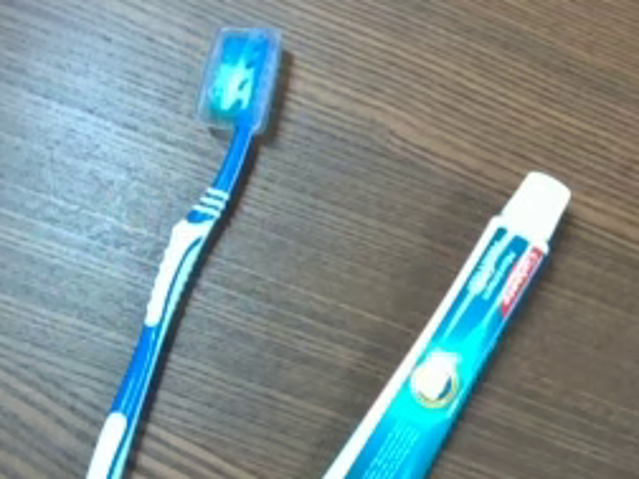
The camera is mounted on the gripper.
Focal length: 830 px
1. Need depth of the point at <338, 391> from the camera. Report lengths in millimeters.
The point at <338, 391> has a depth from the camera of 275 millimeters.
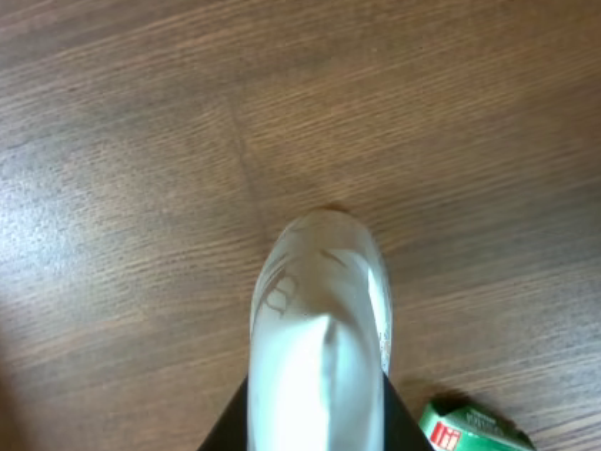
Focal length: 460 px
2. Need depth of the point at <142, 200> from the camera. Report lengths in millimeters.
The point at <142, 200> has a depth from the camera of 245 millimeters.
